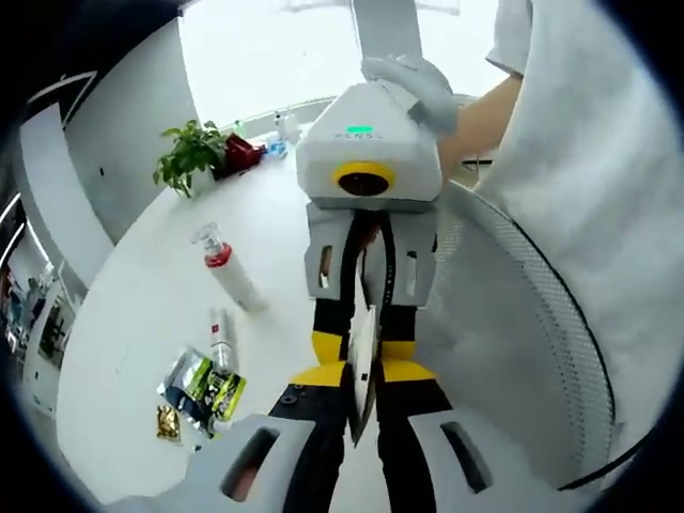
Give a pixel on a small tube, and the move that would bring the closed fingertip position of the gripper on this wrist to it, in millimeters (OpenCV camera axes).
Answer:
[221,344], offset (-186, 82, 161)

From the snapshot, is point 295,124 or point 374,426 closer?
point 374,426

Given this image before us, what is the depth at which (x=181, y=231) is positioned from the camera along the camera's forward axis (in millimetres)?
625

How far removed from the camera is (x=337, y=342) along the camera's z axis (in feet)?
0.45

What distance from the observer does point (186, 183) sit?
761 millimetres

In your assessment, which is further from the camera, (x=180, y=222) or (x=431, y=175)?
(x=180, y=222)

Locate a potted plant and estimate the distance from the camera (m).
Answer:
(190, 156), 0.686 m

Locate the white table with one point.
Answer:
(139, 321)

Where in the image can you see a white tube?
(364, 321)

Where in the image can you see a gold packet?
(168, 423)

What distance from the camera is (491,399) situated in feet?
0.65

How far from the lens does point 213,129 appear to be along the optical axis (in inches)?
31.58

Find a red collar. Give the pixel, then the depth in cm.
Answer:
(218, 257), 27.0 cm

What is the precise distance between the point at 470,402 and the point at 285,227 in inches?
19.97

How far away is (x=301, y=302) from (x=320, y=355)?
0.760 feet

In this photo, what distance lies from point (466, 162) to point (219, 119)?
2909mm

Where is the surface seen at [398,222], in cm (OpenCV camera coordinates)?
(3.2, -2.1, 13.8)

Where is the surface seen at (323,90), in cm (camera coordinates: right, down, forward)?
(-24.2, -169.2, 185.1)

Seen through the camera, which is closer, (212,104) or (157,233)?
(157,233)

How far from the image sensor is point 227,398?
0.24 metres

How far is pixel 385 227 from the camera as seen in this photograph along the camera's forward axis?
0.469 ft

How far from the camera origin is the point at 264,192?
69.6cm

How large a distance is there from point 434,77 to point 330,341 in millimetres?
162
